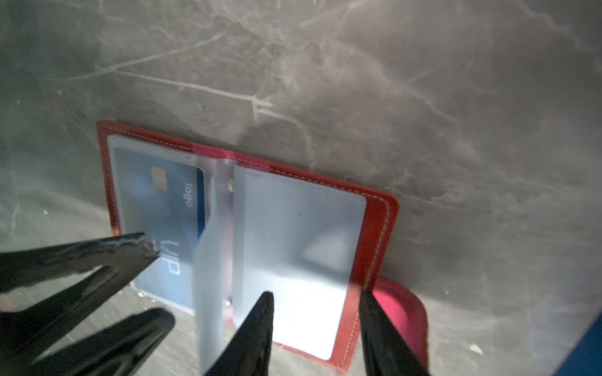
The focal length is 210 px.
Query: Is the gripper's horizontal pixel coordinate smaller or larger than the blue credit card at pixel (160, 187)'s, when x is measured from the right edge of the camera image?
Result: smaller
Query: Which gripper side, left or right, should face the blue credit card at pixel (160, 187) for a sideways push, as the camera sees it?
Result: left
